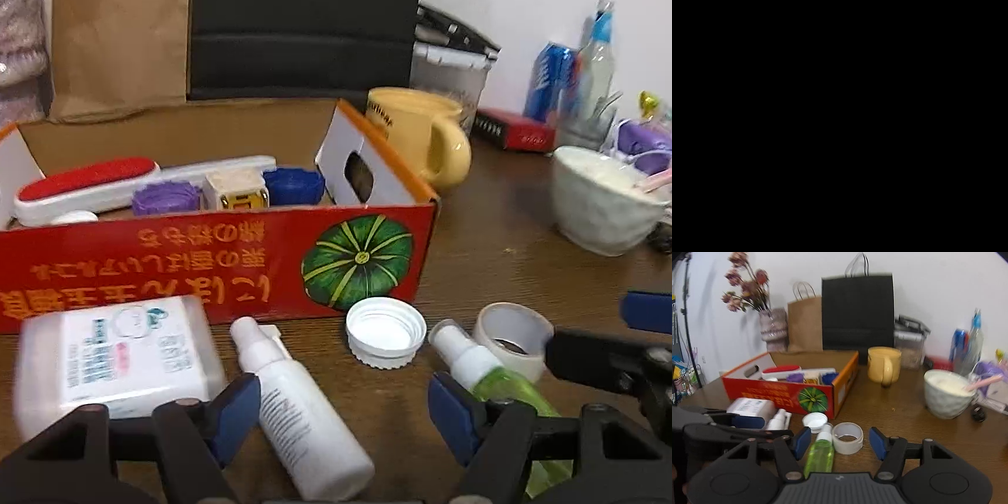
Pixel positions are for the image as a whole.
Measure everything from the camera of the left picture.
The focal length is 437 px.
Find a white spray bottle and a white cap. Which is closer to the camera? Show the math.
White spray bottle: pixel (301, 416), depth ≈ 15.9 cm
White cap: pixel (384, 332), depth ≈ 21.7 cm
Comparison: 15.9 < 21.7
Closer to the camera: white spray bottle
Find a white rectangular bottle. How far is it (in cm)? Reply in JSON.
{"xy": [115, 358], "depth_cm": 14.5}
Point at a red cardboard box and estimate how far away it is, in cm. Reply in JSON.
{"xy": [161, 270], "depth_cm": 19.7}
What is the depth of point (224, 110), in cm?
37.1
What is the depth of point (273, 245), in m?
0.204
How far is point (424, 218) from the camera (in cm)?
21.7
